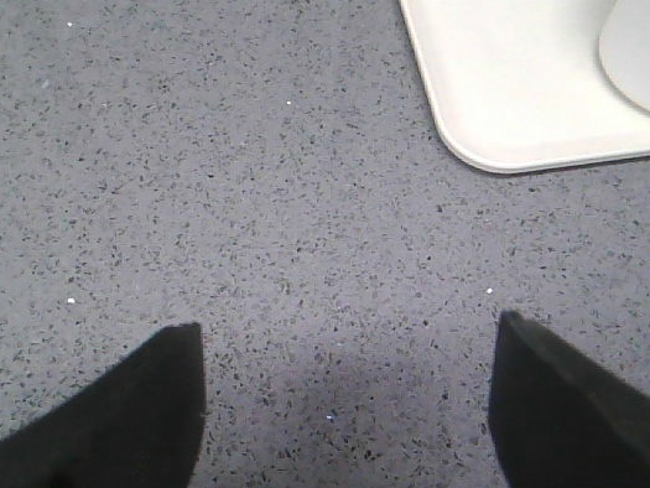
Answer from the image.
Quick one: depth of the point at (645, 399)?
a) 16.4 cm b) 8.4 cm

b

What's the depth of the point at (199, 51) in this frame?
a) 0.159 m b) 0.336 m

b

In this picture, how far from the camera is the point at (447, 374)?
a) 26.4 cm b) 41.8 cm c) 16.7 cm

a

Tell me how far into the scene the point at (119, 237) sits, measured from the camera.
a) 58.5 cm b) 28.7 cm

b

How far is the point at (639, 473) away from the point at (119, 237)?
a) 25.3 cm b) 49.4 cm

a

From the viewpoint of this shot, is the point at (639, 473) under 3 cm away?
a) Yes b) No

b

